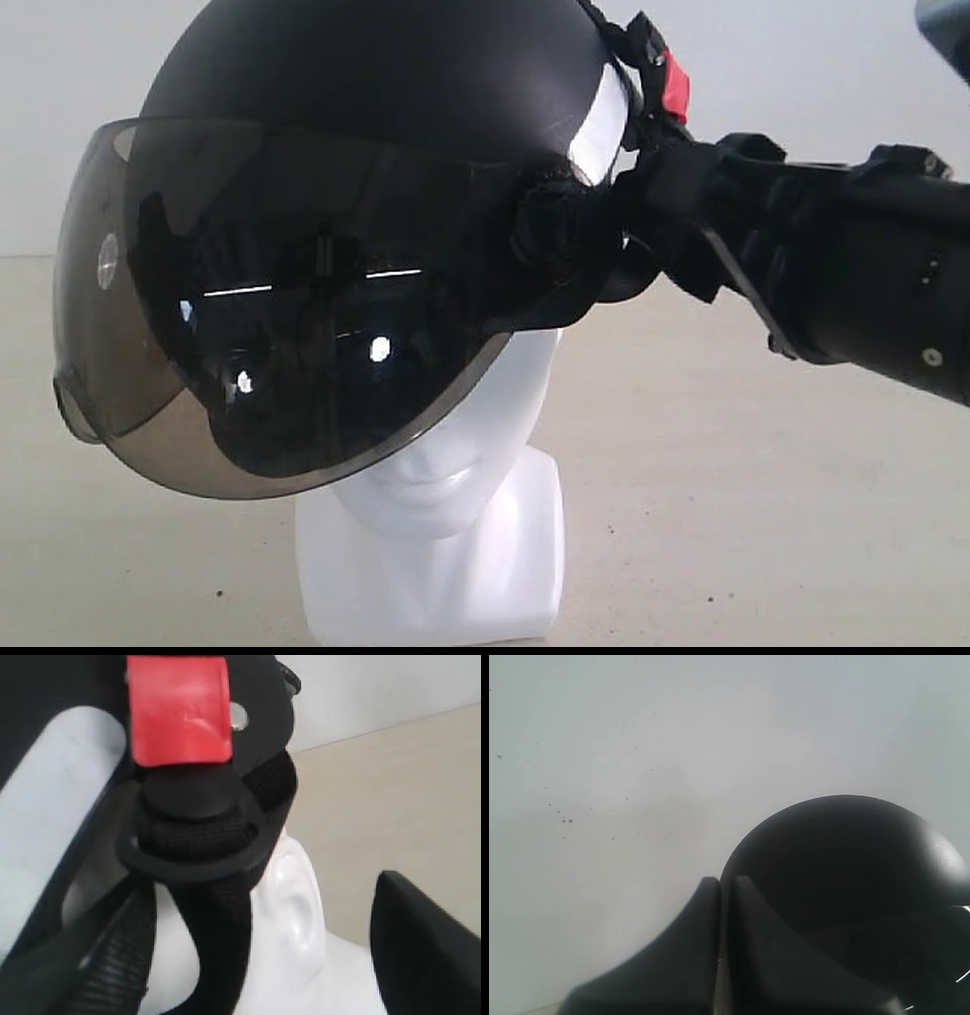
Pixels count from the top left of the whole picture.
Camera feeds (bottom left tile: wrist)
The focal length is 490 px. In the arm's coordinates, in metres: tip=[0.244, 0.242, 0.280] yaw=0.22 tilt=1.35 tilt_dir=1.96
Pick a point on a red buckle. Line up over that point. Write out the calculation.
Red buckle: at (176, 706)
Going straight down, the gripper lands at: (266, 902)
Error right in the image ≈ 0.011 m, ignoring height (the point only appears left of the landing spot because of the viewpoint)
Error up in the image ≈ 0.016 m
Image right, in the arm's axes = (cos(yaw), sin(yaw)) = (cos(0.22), sin(0.22)) = (0.976, 0.218)
Image up, in the arm's axes = (-sin(yaw), cos(yaw)) = (-0.218, 0.976)
Move = error right × image right + error up × image up = 0.011 × (0.976, 0.218) + 0.016 × (-0.218, 0.976) = (0.007, 0.018) m
Goal = tip + move = (0.244, 0.242) + (0.007, 0.018) = (0.251, 0.260) m
Distance to move = √(0.007² + 0.018²) = 0.019 m
Already lined up (within 0.02 m)? 0.019 < 0.02, so yes
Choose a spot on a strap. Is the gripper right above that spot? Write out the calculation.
Strap: at (211, 923)
Going straight down, the gripper lands at: (266, 902)
Error right in the image ≈ -0.006 m
Error up in the image ≈ -0.011 m
Image right, in the arm's axes = (cos(yaw), sin(yaw)) = (cos(0.22), sin(0.22)) = (0.976, 0.218)
Image up, in the arm's axes = (-sin(yaw), cos(yaw)) = (-0.218, 0.976)
Move = error right × image right + error up × image up = -0.006 × (0.976, 0.218) + (-0.011) × (-0.218, 0.976) = (-0.003, -0.012) m
Goal = tip + move = (0.244, 0.242) + (-0.003, -0.012) = (0.241, 0.230) m
Distance to move = √((-0.003)² + (-0.012)²) = 0.012 m
Lined up (within 0.02 m)? 0.012 < 0.02, so yes
